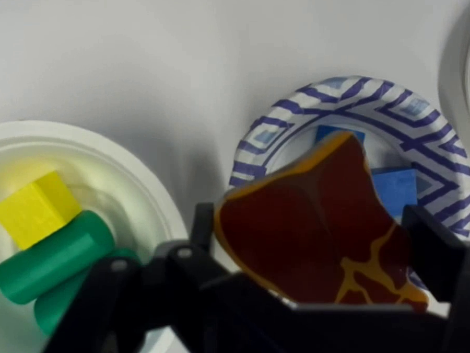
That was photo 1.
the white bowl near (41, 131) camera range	184 mm.
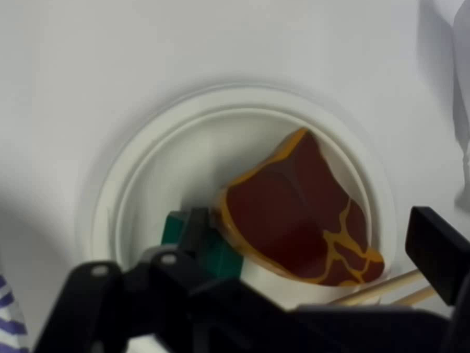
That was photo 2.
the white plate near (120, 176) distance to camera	188 mm.
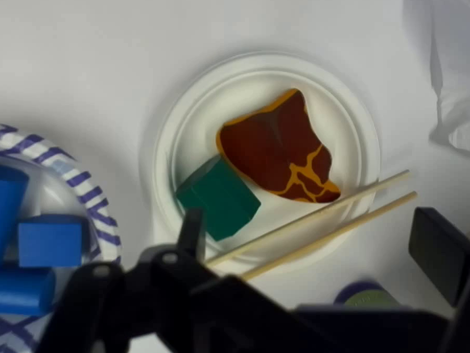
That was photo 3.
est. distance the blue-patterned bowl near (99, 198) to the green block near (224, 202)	76 mm.
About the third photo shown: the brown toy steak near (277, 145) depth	256 mm.
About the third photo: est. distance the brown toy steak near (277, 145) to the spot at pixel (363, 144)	68 mm.
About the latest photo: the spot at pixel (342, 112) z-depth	272 mm.
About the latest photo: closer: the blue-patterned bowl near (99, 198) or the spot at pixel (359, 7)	The blue-patterned bowl near (99, 198).
